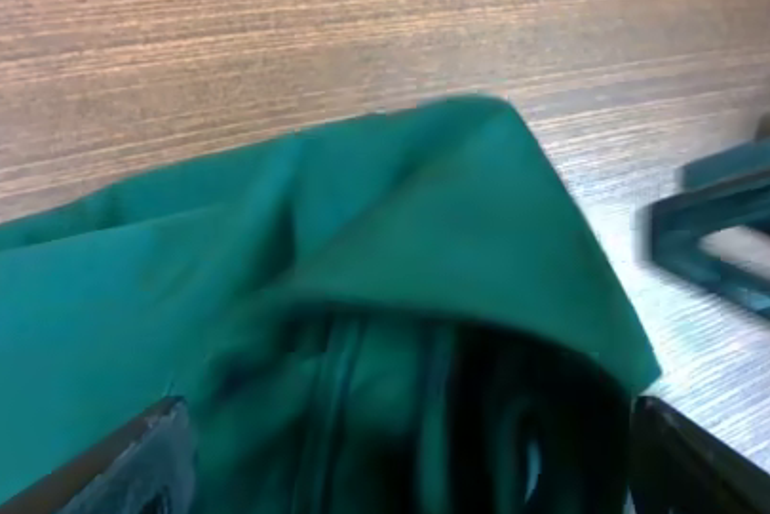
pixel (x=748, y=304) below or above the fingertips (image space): above
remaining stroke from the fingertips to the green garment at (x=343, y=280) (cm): 12.2
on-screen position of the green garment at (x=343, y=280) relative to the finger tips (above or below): above
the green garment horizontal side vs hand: left
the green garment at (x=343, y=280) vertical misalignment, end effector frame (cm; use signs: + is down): 5.1
